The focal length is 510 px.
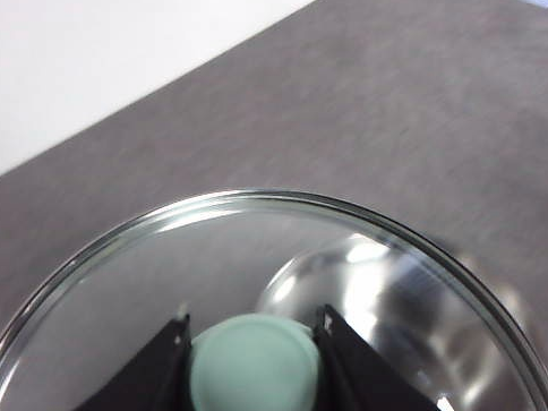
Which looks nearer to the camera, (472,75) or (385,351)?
(385,351)

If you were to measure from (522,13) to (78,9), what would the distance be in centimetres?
60.8

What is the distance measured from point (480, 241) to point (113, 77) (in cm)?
45.2

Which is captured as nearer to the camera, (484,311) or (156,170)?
(484,311)

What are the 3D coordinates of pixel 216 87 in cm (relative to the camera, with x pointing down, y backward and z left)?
(-15.5, -67.3, 7.5)

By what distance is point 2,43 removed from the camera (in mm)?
507

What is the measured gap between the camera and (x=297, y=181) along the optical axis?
556mm

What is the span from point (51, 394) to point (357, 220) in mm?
109

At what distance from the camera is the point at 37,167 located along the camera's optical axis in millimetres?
596

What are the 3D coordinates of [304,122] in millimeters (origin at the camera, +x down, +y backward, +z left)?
(-100, -619, -36)

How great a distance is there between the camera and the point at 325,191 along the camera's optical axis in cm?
54.4

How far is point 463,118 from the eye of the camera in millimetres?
611

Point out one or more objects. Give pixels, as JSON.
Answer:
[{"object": "glass", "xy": [99, 316]}]

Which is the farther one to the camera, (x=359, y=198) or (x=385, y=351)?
(x=359, y=198)

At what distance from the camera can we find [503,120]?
23.80 inches

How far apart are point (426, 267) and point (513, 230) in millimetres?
379

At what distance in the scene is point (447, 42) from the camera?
28.21 inches

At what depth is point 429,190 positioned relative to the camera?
0.540 meters
